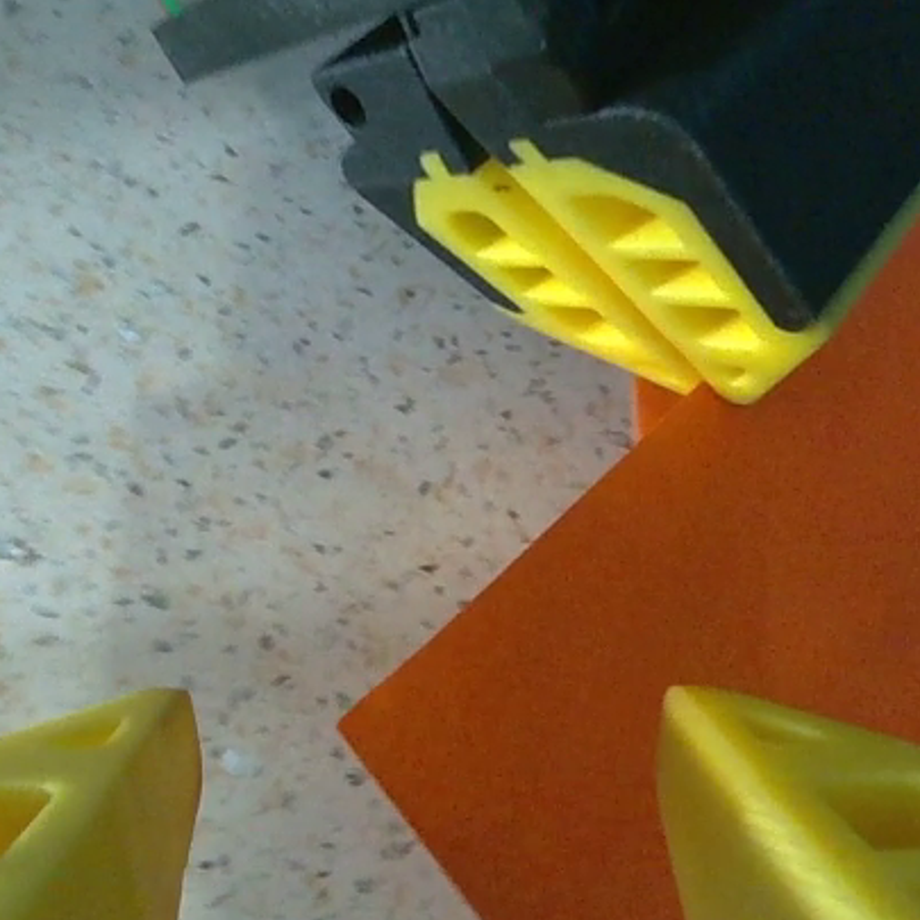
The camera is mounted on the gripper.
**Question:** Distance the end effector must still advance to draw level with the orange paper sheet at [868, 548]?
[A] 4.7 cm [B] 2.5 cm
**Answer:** A

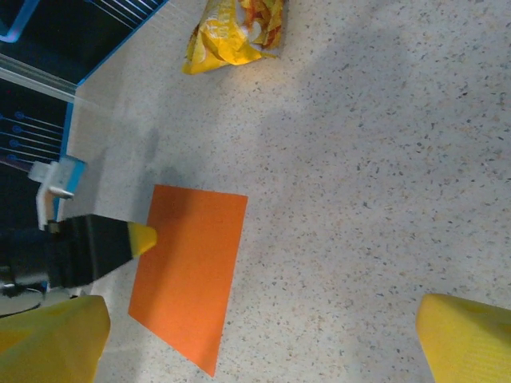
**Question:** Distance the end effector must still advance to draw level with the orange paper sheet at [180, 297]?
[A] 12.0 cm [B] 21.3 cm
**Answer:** B

